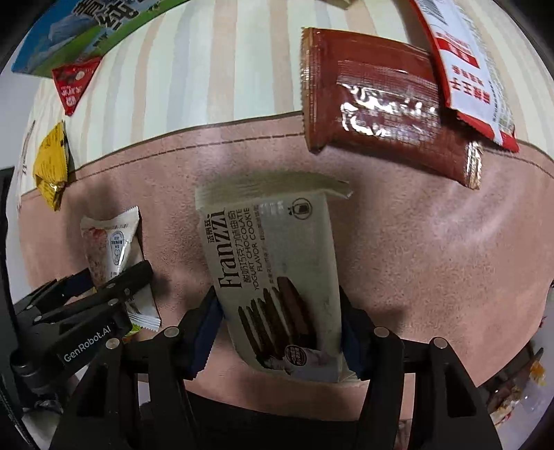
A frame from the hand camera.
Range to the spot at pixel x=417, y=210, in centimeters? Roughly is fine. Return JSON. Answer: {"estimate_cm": 9}
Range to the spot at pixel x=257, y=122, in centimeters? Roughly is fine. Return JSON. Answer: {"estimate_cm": 10}
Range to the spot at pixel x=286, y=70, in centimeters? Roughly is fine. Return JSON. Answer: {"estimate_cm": 9}
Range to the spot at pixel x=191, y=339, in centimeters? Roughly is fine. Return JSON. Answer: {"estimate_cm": 7}
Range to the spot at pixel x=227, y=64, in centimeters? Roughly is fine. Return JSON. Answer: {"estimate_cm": 9}
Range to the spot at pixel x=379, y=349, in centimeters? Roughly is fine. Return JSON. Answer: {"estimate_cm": 6}
